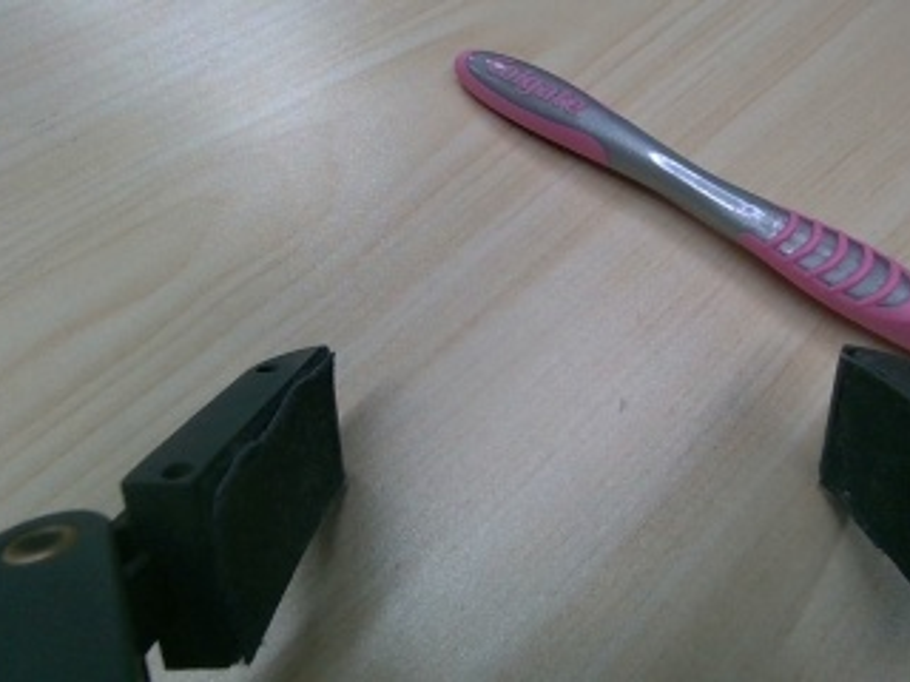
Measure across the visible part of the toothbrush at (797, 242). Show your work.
Actual size ≈ 1.1 cm
Opposite edges: (779, 273), (811, 219)
Size in the image = √((811 − 779)² + (273 − 219)²) = 63 px
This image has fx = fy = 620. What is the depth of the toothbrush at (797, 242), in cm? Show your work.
Depth = focal length × actual size ÷ size in the image = 620 × 1.1 ÷ 63 = 10.8 cm
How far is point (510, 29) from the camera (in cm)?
16.0
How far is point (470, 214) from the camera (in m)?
0.13
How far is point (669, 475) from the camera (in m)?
0.10
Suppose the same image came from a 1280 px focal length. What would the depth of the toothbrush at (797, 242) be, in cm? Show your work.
Depth = focal length × actual size ÷ size in the image = 1280 × 1.1 ÷ 63 = 22.3 cm
